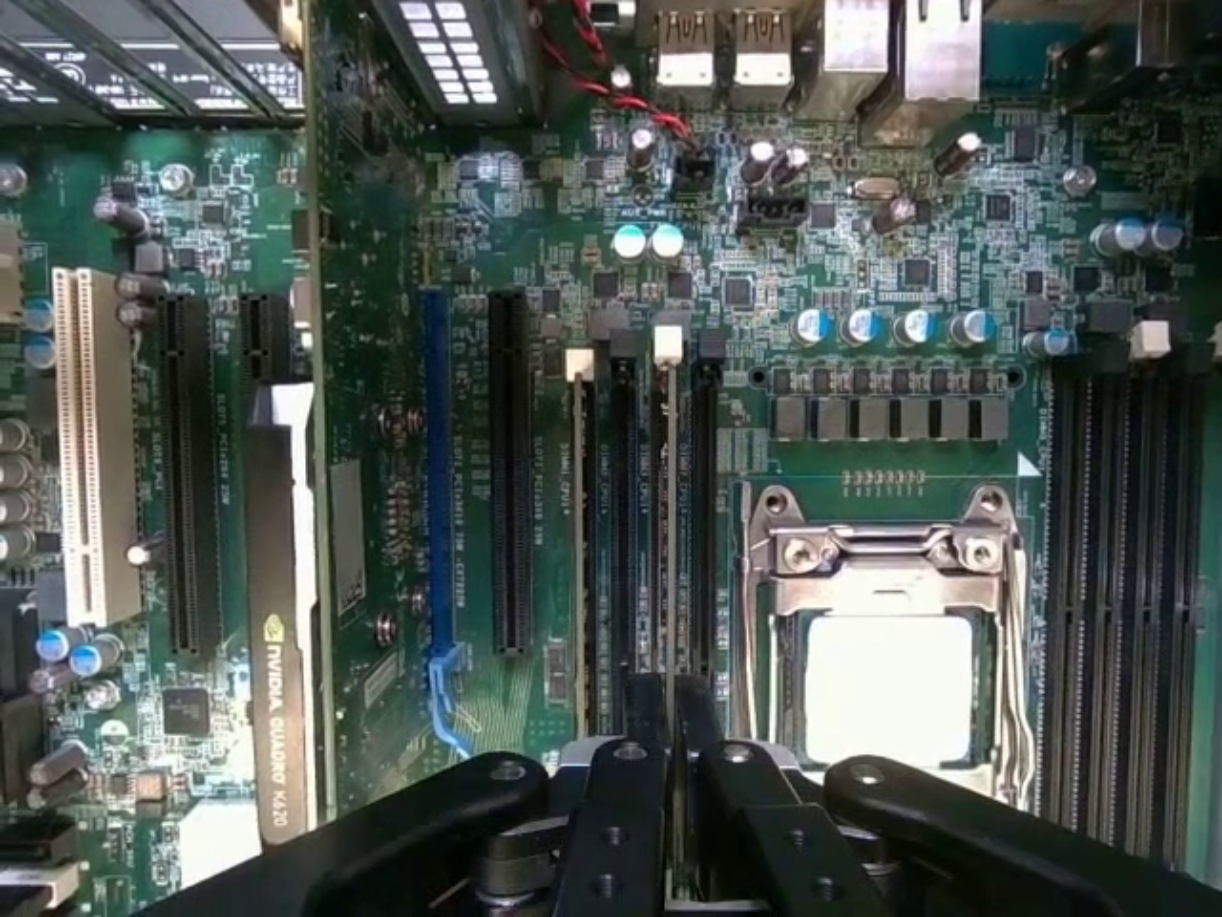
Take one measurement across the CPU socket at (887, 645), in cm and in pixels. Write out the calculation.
Real size ~ 7.3 cm
Endpoints: (741, 647), (1024, 644)
Apparent size = sqrt((1024 - 741)**2 + (647 - 644)**2) = 283 px
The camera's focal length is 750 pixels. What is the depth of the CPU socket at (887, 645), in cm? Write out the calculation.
Depth = focal length * real size / apparent size = 750 * 7.3 / 283 = 19.3 cm
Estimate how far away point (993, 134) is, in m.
0.190
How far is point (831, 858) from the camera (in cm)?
7.9
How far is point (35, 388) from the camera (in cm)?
18.8
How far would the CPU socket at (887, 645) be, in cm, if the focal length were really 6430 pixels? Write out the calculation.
Depth = focal length * real size / apparent size = 6430 * 7.3 / 283 = 165.9 cm
